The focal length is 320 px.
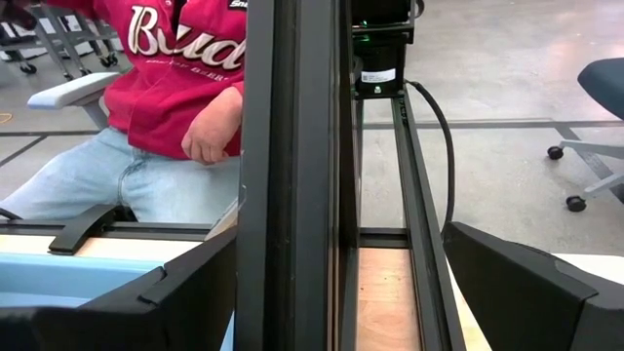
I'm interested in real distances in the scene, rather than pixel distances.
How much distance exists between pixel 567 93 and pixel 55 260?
266.9cm

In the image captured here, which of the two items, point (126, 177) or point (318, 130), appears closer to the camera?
point (318, 130)

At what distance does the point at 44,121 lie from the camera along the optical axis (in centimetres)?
285.9

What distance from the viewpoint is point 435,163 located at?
5.320 ft

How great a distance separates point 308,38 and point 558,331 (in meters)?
0.089

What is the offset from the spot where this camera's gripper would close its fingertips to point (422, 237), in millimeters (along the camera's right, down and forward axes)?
(62, 20, 102)

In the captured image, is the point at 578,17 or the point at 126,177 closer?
the point at 126,177

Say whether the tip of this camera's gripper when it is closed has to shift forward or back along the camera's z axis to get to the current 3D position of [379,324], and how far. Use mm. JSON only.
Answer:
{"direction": "forward", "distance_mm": 80}

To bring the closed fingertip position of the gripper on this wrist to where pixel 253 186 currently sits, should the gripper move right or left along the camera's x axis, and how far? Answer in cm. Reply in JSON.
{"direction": "left", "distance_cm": 2.6}

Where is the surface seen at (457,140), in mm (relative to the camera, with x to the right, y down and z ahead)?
(801, -212, 1762)

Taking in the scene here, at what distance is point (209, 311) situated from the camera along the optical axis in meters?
0.078

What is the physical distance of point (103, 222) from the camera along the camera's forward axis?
0.289 m

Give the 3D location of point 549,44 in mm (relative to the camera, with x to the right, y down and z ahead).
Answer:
(2094, -1200, 2784)

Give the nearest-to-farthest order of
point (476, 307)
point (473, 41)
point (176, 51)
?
point (476, 307), point (176, 51), point (473, 41)

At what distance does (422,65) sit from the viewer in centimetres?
271.7

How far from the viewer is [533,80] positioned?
2.248 metres

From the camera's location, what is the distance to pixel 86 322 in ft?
0.140

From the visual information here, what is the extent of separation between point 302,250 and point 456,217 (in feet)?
4.509

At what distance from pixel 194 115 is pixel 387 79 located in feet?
1.405

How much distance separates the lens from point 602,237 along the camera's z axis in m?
1.155

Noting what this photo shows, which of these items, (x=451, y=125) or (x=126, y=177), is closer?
(x=126, y=177)

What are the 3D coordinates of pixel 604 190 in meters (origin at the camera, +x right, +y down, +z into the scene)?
(1.191, 0.049, 1.284)

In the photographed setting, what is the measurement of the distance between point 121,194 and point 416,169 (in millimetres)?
601

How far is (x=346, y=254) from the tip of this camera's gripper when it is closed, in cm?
10.4

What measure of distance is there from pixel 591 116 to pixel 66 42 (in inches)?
185.03

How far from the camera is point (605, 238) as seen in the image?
114.9cm

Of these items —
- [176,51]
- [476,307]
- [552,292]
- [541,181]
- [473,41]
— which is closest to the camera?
[552,292]
